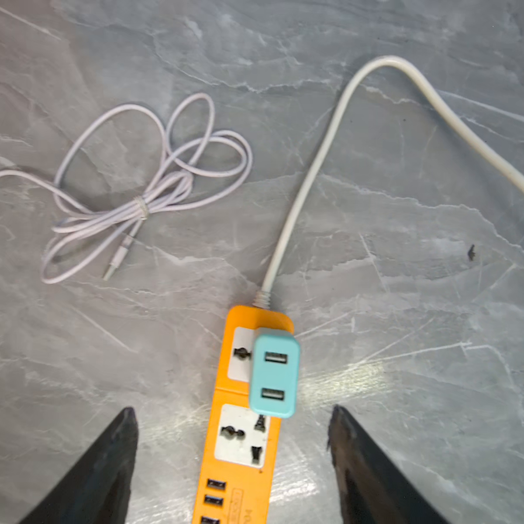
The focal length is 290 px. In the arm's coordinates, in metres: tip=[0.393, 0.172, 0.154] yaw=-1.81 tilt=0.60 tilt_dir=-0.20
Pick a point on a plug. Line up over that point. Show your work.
Plug: at (276, 350)
Going straight down, the gripper lands at: (240, 356)
Offset right in the picture ≈ 0.021 m
Offset up in the picture ≈ 0.011 m
Picture right, in the arm's axes = (cos(yaw), sin(yaw)) = (cos(-1.81), sin(-1.81)) = (-0.237, -0.972)
Picture up, in the arm's axes = (-sin(yaw), cos(yaw)) = (0.972, -0.237)
Move = offset right * picture right + offset up * picture up = 0.021 * (-0.237, -0.972) + 0.011 * (0.972, -0.237) = (0.006, -0.023) m
Goal = tip + move = (0.393, 0.172) + (0.006, -0.023) = (0.399, 0.149) m
Length of the move = sqrt(0.006^2 + (-0.023)^2) = 0.024 m
Lined up already (within 0.02 m)? 0.024 >= 0.02, so no
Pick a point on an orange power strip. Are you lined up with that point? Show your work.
Orange power strip: at (238, 457)
Going straight down, the gripper lands at: (240, 356)
Offset right in the picture ≈ 0.000 m
Offset up in the picture ≈ -0.062 m
Picture right, in the arm's axes = (cos(yaw), sin(yaw)) = (cos(-1.81), sin(-1.81)) = (-0.237, -0.972)
Picture up, in the arm's axes = (-sin(yaw), cos(yaw)) = (0.972, -0.237)
Move = offset right * picture right + offset up * picture up = 0.000 * (-0.237, -0.972) + (-0.062) * (0.972, -0.237) = (-0.060, 0.015) m
Goal = tip + move = (0.393, 0.172) + (-0.060, 0.015) = (0.333, 0.187) m
Length of the move = sqrt((-0.060)^2 + 0.015^2) = 0.062 m
Lined up (within 0.02 m)? 0.062 >= 0.02, so no
